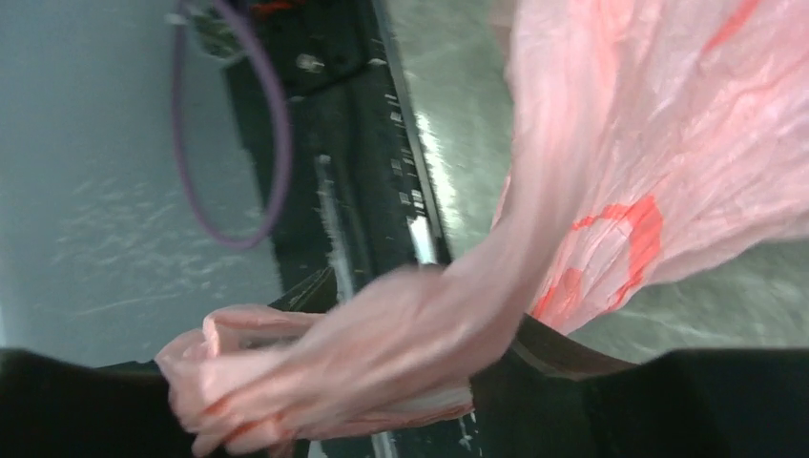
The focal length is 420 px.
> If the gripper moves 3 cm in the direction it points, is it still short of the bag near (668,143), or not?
yes
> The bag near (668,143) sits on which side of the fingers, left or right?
right
